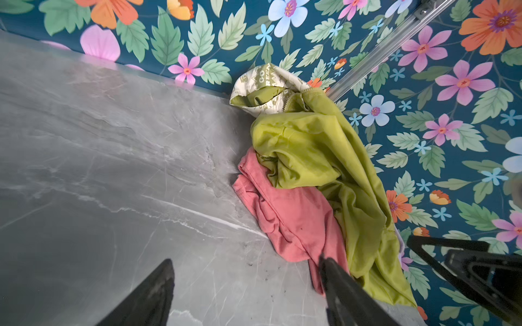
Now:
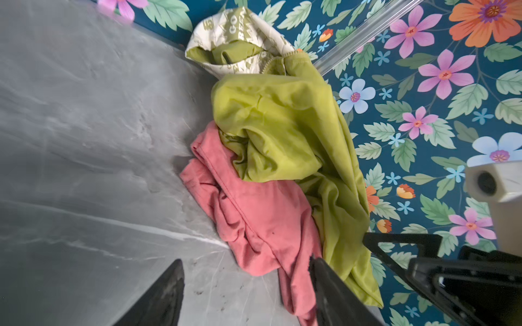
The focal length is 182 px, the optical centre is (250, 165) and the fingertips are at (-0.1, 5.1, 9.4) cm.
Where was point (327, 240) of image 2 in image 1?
[348, 236]
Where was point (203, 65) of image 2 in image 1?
[241, 108]
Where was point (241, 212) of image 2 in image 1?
[276, 212]
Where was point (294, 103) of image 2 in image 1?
[310, 130]
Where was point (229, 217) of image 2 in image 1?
[267, 215]
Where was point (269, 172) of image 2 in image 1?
[294, 181]
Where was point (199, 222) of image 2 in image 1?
[246, 218]
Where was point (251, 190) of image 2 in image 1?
[282, 195]
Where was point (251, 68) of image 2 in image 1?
[276, 104]
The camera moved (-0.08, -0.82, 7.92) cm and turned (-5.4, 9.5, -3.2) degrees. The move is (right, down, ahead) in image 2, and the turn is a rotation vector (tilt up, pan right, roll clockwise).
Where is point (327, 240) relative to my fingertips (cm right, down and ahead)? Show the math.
Match in image 1: (348, 236)
Lens distortion: small
Without the rotation = (348, 236) rotated by (5.4, -9.5, 3.2) degrees = (306, 217)
Parallax in y = 217 − 240 = -23 px
Pixels from centre = 217 − 165 = 52 px
Depth = (focal length × move down − pixels from centre × move ahead) ÷ parallax = (182 × (-0.82) − 52 × 7.92) ÷ (-23) = (-149.24 − 411.84) ÷ (-23) = -561.08 ÷ (-23) = 24.4 cm
Right of the camera ≈ 10.3 cm
Down from the camera ≈ 9.5 cm
Offset = (right, down, depth) − fingertips = (10.3, 9.5, 24.4) − (-0.1, 5.1, 9.4) = (10.4, 4.4, 15.0) cm
Between the fingers? no
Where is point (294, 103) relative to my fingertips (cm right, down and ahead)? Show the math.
Match in image 1: (310, 130)
Lens distortion: small
Without the rotation = (310, 130) rotated by (5.4, -9.5, 3.2) degrees = (281, 116)
Parallax in x = 281 − 294 = -13 px
Pixels from centre = 281 − 250 = 31 px
Depth = (focal length × move right − pixels from centre × move ahead) ÷ parallax = (182 × (-0.08) − 31 × 7.92) ÷ (-13) = (-14.56 − 245.52) ÷ (-13) = -260.08 ÷ (-13) = 20.0 cm
Right of the camera ≈ 4.8 cm
Down from the camera ≈ -6.4 cm
Offset = (right, down, depth) − fingertips = (4.8, -6.4, 20.0) − (-0.1, 5.1, 9.4) = (4.9, -11.5, 10.6) cm
Between the fingers? no
